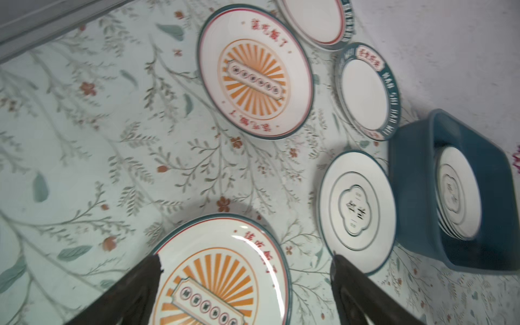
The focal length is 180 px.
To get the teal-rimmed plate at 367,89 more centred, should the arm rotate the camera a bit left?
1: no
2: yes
1
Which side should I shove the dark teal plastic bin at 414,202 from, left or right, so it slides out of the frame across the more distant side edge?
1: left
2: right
2
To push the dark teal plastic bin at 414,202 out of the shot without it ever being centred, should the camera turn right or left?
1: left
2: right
1
